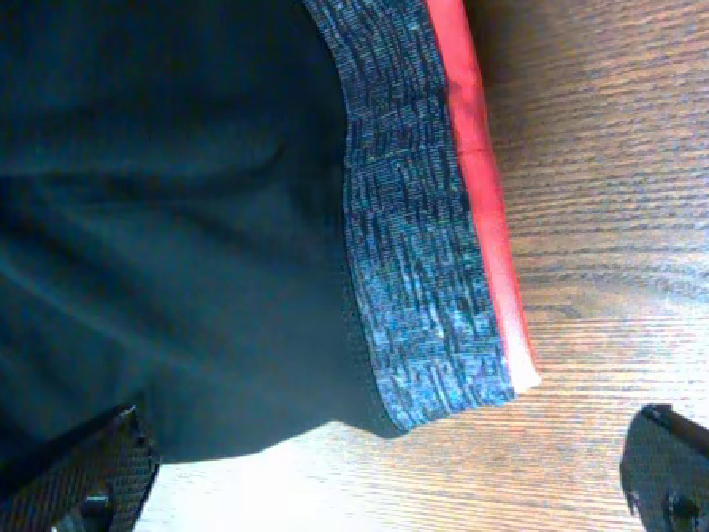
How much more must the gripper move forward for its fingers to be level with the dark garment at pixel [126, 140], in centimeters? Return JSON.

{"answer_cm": 11.3}

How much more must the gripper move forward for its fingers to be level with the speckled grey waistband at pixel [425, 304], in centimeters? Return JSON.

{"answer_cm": 4.5}

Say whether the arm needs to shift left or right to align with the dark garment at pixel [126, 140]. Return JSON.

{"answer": "left"}

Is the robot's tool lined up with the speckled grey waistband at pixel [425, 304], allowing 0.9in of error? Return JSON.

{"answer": true}

